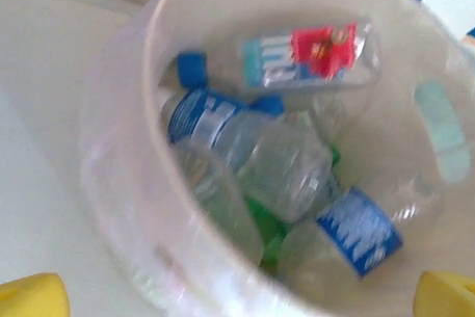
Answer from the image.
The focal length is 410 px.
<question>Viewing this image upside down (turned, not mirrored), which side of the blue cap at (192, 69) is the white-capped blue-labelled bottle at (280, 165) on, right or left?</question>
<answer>left</answer>
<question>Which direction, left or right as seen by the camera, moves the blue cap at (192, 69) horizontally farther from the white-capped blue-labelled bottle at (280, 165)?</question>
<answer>left</answer>
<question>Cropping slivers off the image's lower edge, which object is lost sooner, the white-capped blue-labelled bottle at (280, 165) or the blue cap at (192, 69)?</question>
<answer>the white-capped blue-labelled bottle</answer>
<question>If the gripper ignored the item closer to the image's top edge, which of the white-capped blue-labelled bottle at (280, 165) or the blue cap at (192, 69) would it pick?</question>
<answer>the white-capped blue-labelled bottle</answer>
